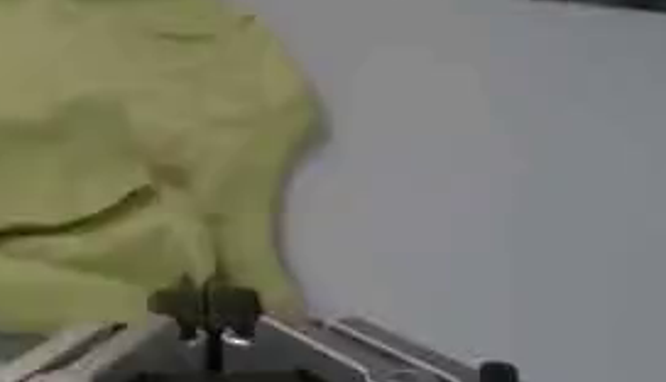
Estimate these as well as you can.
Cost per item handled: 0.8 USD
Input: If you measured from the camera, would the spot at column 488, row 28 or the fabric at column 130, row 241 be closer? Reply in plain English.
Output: The nearer one is the fabric at column 130, row 241.
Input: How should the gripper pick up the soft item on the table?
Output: Pinch a raised fold gently and lift slowly so it doesn't snag.
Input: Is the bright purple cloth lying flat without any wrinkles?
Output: No, the cloth is yellow-green and wrinkled.
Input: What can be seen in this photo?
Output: Yellow-green fabric, a pale surface, a gripper
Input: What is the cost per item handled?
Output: 0.8 USD
